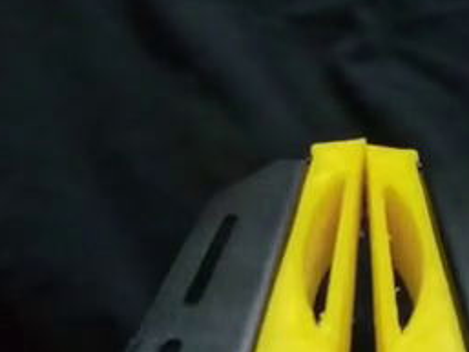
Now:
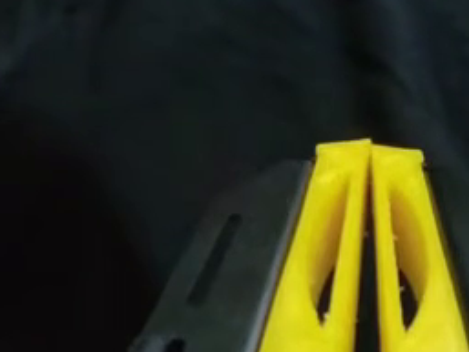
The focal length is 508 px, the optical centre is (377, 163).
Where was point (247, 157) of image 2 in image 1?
[19, 65]
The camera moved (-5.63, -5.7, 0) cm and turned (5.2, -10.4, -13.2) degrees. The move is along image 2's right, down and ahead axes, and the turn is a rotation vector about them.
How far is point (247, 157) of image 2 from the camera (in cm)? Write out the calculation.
Match in image 1: (19, 65)
Lens distortion: too large to triangulate
Estimated depth ≈ 23.6 cm
